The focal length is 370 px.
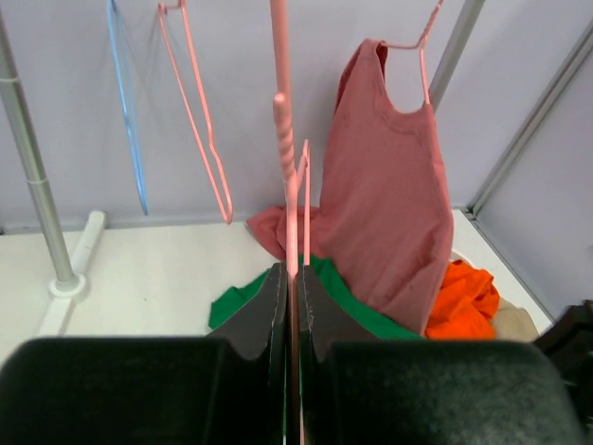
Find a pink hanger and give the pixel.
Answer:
[196, 118]

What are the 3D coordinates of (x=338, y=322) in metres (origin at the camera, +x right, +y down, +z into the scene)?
(0.010, 0.023, 0.086)

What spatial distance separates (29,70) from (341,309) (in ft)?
2.171

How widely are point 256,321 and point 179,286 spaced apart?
653 mm

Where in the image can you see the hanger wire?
[290,184]

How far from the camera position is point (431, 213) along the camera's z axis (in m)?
0.452

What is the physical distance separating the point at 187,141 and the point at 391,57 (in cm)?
41.9

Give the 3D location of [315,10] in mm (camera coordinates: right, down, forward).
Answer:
(32, -345, 599)

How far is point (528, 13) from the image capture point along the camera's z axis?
2.310ft

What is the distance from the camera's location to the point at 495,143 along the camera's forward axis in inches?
36.84

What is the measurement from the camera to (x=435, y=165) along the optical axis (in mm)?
424

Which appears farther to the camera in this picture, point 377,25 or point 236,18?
point 377,25

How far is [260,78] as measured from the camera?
65.3 cm

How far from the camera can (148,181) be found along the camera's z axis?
74.4 cm

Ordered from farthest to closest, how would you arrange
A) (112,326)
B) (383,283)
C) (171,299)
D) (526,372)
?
(171,299)
(112,326)
(383,283)
(526,372)

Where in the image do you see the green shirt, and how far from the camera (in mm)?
[240,297], 102 mm

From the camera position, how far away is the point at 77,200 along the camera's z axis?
2.399 feet

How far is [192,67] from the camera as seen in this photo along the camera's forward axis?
610 mm

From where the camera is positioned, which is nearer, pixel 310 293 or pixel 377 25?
pixel 310 293

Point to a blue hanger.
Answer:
(124, 108)

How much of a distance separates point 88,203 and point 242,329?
0.775 metres
